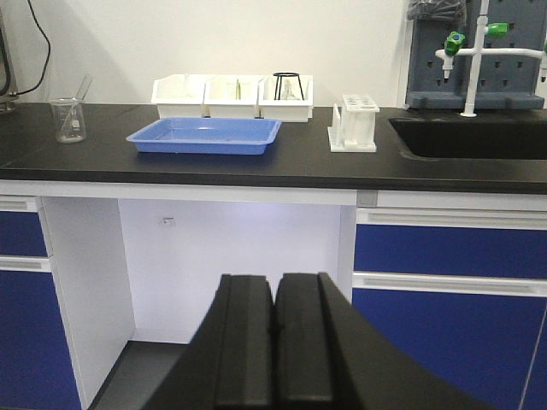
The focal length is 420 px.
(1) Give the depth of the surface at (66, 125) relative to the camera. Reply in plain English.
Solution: Around 1016 millimeters.
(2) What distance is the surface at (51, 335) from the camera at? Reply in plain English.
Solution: It's about 1023 millimeters away.
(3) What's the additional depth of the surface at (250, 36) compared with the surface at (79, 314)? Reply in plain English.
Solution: Looks like 339 millimeters.
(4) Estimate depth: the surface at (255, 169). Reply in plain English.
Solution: That's 829 millimeters.
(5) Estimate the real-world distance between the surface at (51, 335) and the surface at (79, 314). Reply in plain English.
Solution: My estimate is 75 millimeters.
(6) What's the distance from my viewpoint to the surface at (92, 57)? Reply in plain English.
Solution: Roughly 1499 millimeters from the viewpoint.
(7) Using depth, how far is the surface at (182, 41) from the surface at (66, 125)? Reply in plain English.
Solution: Approximately 586 millimeters.
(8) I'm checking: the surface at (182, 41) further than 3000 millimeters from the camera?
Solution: no
